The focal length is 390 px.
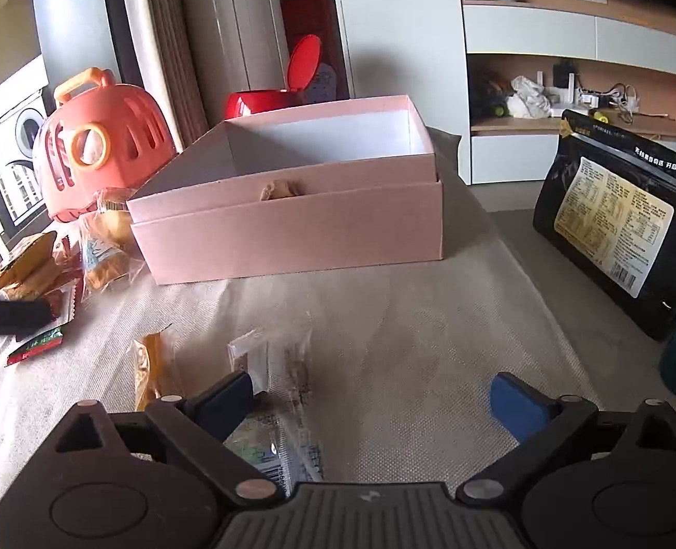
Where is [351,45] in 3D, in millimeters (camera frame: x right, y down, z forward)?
(35, -843, 1242)

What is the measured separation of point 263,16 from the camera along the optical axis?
3.565 feet

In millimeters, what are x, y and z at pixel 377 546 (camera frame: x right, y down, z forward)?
(5, 37, 43)

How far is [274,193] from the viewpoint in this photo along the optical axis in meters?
0.21

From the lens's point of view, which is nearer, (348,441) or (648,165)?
(348,441)

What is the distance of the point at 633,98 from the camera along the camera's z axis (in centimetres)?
138.4

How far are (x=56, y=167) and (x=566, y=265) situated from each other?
640mm

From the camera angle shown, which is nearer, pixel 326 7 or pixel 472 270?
pixel 472 270

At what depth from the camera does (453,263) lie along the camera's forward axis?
22.1 centimetres

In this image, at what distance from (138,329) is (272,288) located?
9.3 centimetres

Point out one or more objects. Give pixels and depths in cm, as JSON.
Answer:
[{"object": "orange-wrapped snack", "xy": [151, 370], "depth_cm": 16.5}, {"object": "pink box", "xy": [293, 214], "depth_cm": 21.8}, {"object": "red bin", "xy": [273, 95], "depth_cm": 98.3}, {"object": "black pouch", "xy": [625, 225], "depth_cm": 29.5}, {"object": "coral toy basket", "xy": [97, 142], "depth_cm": 37.2}]

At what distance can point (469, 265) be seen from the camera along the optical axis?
21.9 cm

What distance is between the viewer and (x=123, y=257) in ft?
0.86

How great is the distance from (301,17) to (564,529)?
5.877ft

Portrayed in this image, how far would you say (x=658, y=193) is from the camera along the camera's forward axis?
9.92 inches

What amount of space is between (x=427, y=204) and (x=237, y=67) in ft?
3.97

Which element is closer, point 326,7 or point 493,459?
point 493,459

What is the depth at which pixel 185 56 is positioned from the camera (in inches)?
41.03
